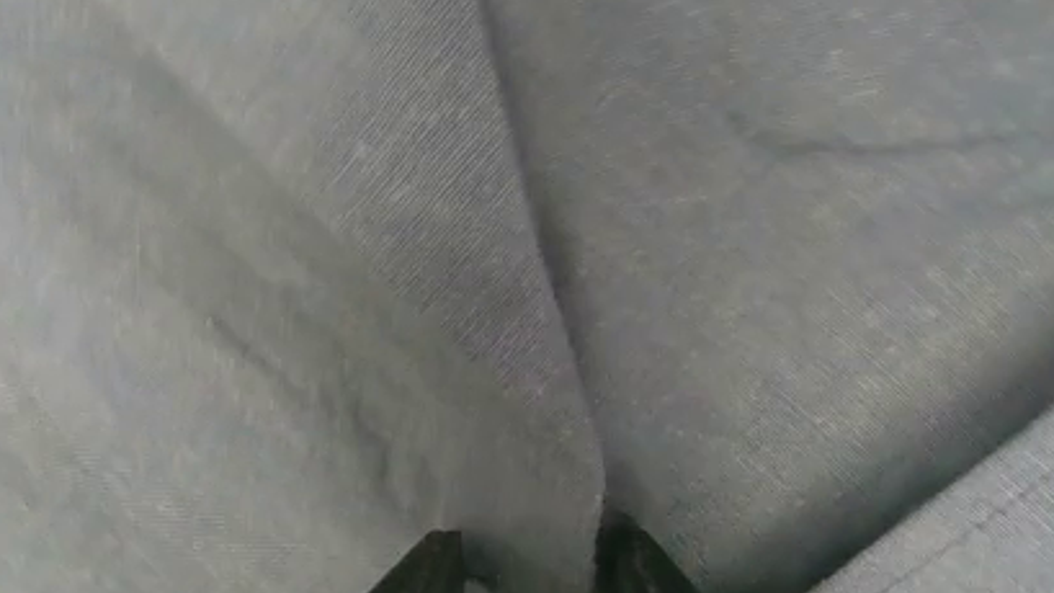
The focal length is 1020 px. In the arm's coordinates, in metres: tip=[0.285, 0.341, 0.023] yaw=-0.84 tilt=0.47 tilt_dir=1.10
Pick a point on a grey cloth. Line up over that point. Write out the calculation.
Grey cloth: pixel (145, 256)
Where the gripper would land: (535, 551)
Offset right in the picture ≈ -0.057 m
Offset up in the picture ≈ 0.041 m
Picture right, in the arm's axes = (cos(yaw), sin(yaw)) = (cos(-0.84), sin(-0.84)) = (0.667, -0.745)
Picture up, in the arm's axes = (-sin(yaw), cos(yaw)) = (0.745, 0.667)
Move = offset right × picture right + offset up × picture up = -0.057 × (0.667, -0.745) + 0.041 × (0.745, 0.667) = (-0.007, 0.070) m
Target = tip + move = (0.285, 0.341) + (-0.007, 0.070) = (0.278, 0.411) m
Distance to move = √((-0.007)² + 0.070²) = 0.070 m
Lined up already (within 0.02 m)? 0.070 ≥ 0.02, so no
